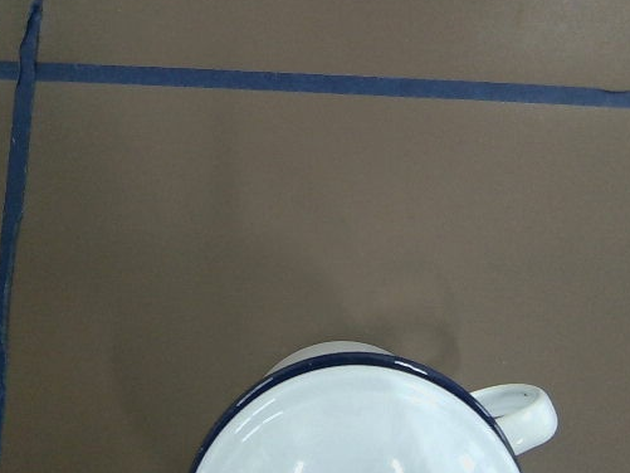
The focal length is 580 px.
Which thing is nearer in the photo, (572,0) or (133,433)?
(133,433)

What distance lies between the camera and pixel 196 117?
0.301m

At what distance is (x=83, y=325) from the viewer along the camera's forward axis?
29.0cm

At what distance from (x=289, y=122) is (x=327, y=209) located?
0.159 ft

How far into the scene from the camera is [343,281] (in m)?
0.291

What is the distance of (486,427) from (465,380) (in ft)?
0.369

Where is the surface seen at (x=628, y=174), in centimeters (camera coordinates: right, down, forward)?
(15.9, -3.2, 29.6)

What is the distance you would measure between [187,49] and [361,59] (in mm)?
89

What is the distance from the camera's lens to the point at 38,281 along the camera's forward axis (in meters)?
0.293

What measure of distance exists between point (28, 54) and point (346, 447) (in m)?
0.258

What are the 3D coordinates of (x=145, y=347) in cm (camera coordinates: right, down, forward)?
(-8.4, 5.5, 28.9)

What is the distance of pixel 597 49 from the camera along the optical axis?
0.303 m

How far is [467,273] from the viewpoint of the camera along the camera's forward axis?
0.291 meters

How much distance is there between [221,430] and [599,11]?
0.279 meters

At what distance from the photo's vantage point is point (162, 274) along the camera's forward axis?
0.960 feet

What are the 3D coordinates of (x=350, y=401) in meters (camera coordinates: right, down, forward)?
(0.011, 0.049, 0.173)

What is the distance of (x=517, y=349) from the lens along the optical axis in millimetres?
287

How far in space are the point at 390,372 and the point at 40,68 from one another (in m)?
0.244

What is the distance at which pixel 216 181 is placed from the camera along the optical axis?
29.7 cm
